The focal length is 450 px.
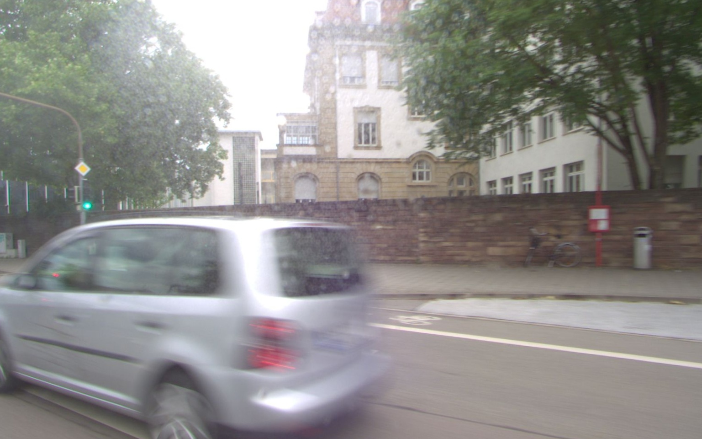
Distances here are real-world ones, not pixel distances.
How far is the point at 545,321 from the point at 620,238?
754 centimetres

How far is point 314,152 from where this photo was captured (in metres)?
32.9

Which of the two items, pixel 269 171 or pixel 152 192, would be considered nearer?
pixel 152 192

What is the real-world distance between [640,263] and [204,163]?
23.9 meters

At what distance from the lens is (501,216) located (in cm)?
1495

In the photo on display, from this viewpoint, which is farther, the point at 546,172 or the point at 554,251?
the point at 546,172

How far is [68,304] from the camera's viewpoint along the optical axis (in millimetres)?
3401

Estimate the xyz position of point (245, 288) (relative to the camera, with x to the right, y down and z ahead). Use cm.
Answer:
(-72, 45, 300)

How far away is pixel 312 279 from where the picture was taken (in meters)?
2.46

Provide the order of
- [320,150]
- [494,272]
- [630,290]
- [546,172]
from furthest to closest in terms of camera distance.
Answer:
[320,150], [546,172], [494,272], [630,290]

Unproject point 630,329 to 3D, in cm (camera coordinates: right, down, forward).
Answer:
(452, 172, 744)

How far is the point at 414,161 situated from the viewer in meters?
33.7

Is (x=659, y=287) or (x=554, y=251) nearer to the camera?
(x=659, y=287)

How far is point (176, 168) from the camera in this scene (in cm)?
2720

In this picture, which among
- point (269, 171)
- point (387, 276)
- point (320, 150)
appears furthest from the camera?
point (269, 171)

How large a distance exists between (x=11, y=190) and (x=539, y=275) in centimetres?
7086

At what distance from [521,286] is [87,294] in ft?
32.2

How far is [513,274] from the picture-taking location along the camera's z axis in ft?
42.5

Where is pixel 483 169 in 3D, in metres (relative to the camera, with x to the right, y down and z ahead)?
(9.75, -3.51, 33.77)

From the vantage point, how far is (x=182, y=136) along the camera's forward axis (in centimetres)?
2573

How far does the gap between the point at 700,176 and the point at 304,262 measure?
25371 millimetres

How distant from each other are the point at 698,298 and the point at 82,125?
20.9m

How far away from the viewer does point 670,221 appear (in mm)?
13486
